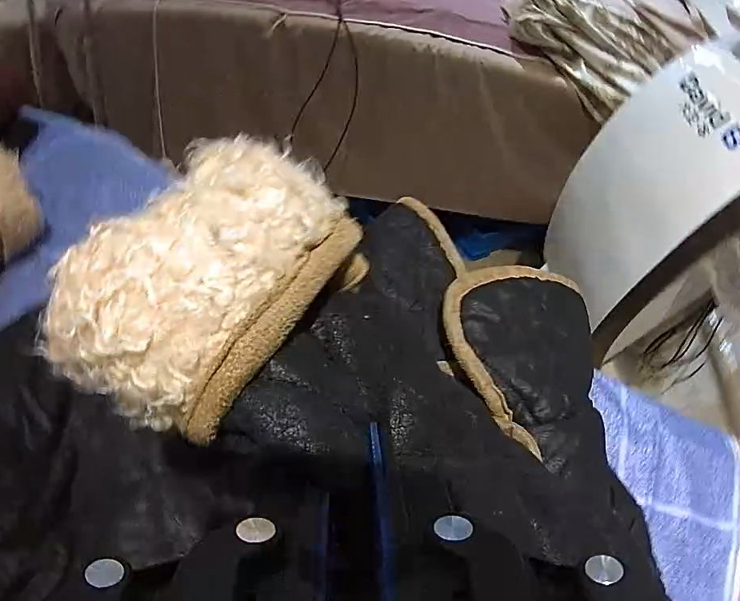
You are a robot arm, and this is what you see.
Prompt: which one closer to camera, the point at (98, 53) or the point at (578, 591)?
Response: The point at (578, 591)

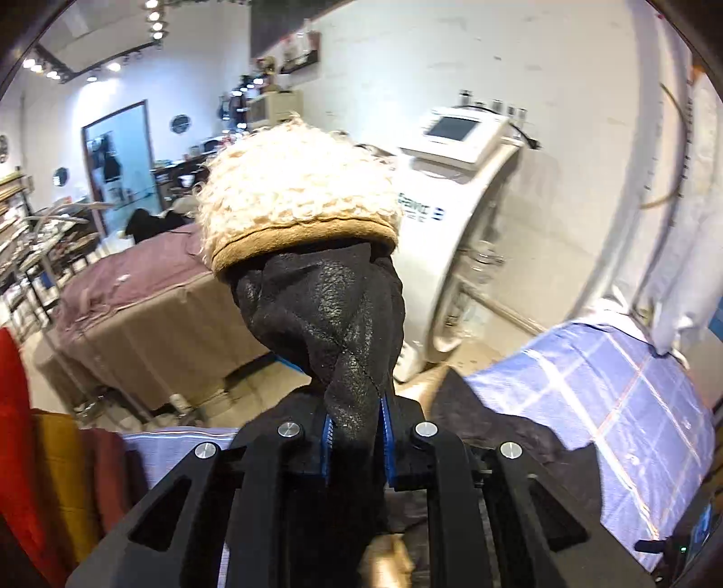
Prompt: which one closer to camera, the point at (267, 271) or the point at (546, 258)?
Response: The point at (267, 271)

